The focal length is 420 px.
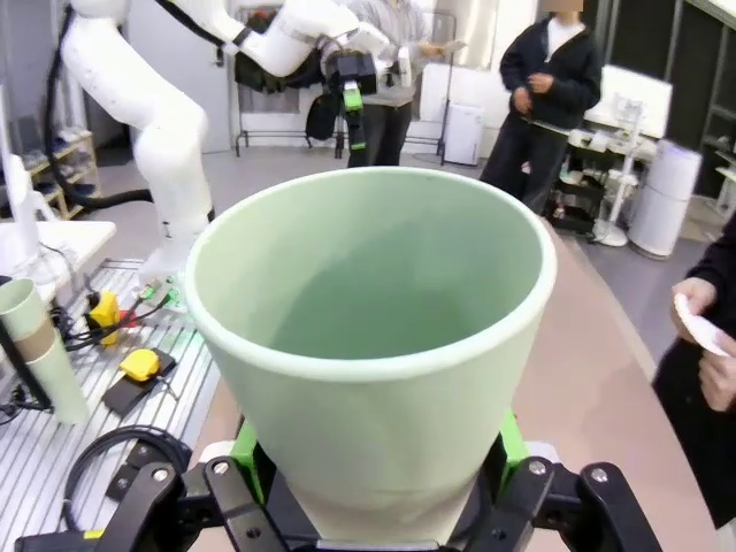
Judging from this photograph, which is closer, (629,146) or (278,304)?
(278,304)

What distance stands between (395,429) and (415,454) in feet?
0.039

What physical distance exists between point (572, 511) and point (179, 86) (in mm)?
4443

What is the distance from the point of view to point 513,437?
10.9cm

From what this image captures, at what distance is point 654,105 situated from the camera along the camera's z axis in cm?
226.7

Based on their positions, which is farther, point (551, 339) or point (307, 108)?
point (307, 108)

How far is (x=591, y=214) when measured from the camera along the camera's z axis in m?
2.785

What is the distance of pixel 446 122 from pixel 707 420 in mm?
3805

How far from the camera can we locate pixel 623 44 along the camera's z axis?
3280 mm

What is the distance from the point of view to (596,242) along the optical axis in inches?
110.02

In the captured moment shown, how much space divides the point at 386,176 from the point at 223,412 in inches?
15.95

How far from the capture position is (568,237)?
9.212 feet

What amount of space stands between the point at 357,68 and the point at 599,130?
2.734m

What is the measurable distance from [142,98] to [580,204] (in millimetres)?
3028

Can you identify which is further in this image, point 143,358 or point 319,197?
point 143,358

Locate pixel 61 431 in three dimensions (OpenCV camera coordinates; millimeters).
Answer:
(-516, 238, 531)

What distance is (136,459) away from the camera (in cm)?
50.6

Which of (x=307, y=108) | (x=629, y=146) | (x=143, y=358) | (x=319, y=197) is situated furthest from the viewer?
(x=307, y=108)

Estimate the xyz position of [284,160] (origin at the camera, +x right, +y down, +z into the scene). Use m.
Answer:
(-0.811, -1.214, 3.754)

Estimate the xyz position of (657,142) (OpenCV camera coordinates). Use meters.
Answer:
(2.288, -1.177, 2.632)

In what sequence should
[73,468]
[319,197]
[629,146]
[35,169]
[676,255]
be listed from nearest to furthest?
[319,197]
[73,468]
[35,169]
[629,146]
[676,255]

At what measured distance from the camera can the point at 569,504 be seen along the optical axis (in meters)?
0.085

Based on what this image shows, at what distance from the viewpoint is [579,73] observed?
4.734 feet
